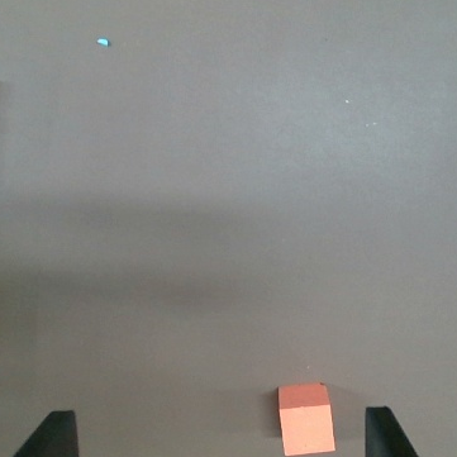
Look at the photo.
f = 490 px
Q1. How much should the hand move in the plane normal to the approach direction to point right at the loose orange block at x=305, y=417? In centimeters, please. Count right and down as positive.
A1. 7.3, 19.5

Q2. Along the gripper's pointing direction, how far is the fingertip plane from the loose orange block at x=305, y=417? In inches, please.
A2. 15.0

